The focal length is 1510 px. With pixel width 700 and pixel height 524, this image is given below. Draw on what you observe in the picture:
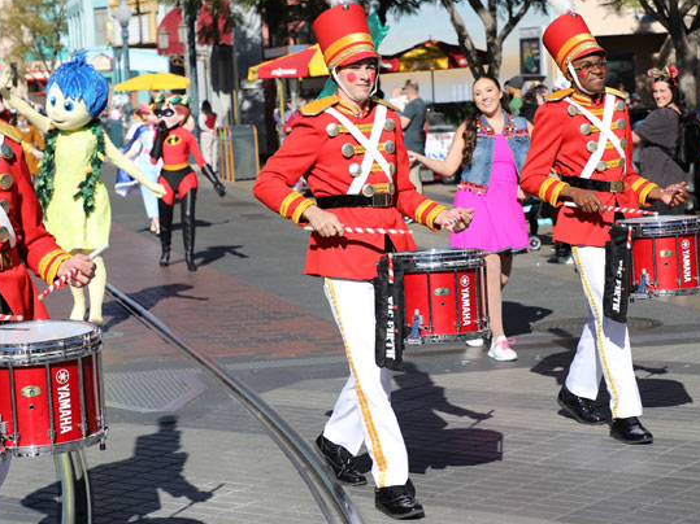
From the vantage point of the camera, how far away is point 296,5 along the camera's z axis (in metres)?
38.4

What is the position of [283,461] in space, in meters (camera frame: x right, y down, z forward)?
(-0.33, 0.98, 7.48)

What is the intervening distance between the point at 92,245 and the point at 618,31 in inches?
1712

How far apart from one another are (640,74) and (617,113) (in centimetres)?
4685

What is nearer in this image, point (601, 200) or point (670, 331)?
point (601, 200)

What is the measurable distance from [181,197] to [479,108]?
6.37 meters

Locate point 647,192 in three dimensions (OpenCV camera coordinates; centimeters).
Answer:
(153, -36, 779)

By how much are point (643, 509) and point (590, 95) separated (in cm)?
236

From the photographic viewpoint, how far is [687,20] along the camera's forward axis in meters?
43.3

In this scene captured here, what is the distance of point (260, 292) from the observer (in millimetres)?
14316

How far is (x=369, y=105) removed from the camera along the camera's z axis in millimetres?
6580

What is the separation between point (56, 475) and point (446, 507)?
6.70ft

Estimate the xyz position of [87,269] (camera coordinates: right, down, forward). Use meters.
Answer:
(-0.88, 0.02, 5.06)

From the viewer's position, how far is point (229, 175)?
3489cm

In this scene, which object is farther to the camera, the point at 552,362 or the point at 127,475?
the point at 552,362

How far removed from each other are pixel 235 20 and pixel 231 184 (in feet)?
33.0

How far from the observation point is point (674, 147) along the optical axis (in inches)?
564

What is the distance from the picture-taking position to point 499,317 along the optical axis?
10117 mm

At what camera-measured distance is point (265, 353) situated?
424 inches

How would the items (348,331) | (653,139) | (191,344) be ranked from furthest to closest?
(653,139)
(191,344)
(348,331)

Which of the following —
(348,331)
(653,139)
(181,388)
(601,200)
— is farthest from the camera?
(653,139)

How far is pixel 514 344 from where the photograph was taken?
35.2ft

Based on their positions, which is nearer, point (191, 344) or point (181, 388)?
point (181, 388)
